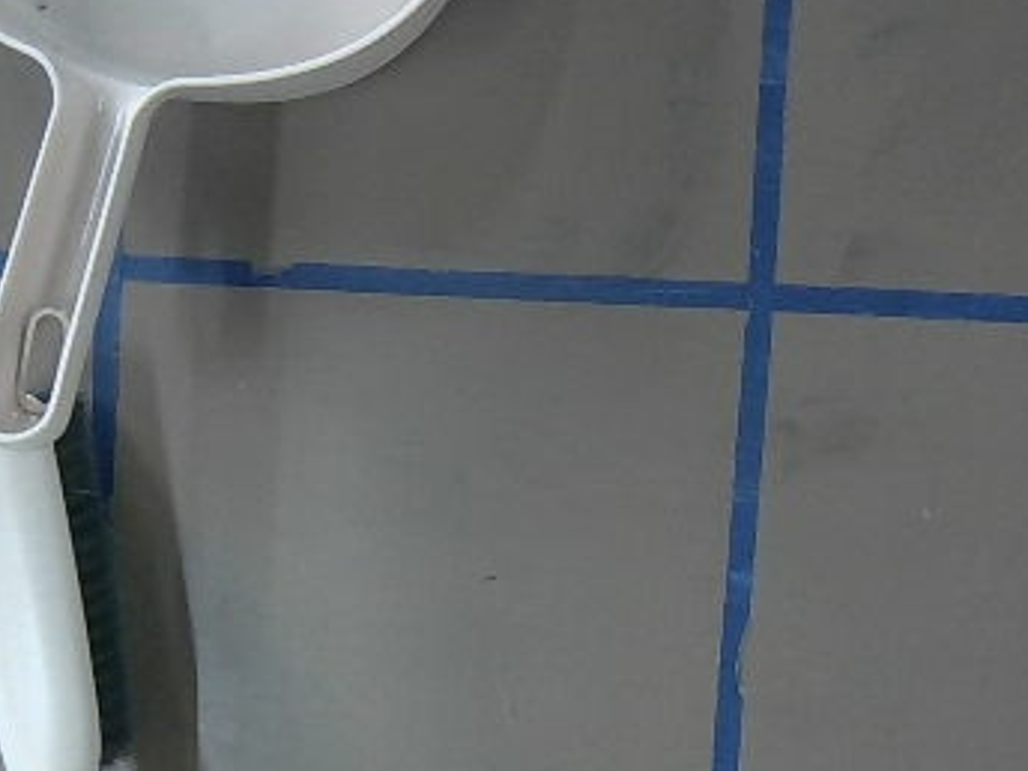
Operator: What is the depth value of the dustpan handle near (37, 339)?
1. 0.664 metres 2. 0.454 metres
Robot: 2
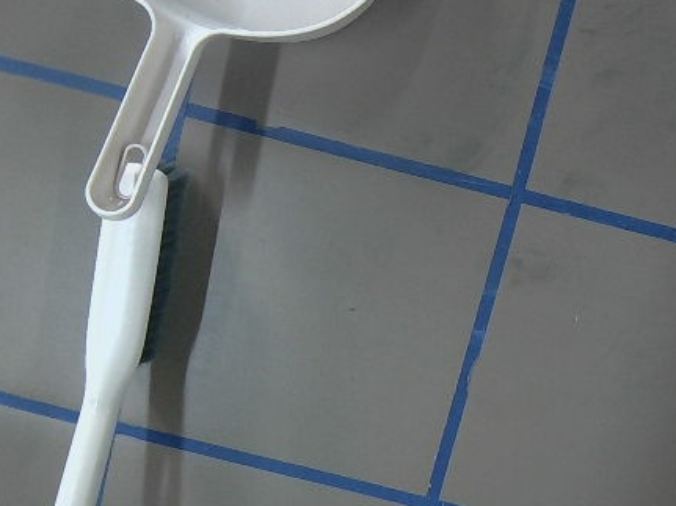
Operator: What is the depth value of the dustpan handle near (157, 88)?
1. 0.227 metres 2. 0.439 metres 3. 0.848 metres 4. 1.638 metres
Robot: 2
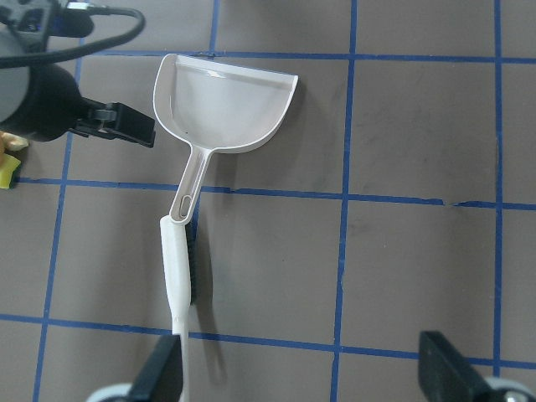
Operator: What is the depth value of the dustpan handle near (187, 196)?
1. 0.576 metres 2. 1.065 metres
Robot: 1
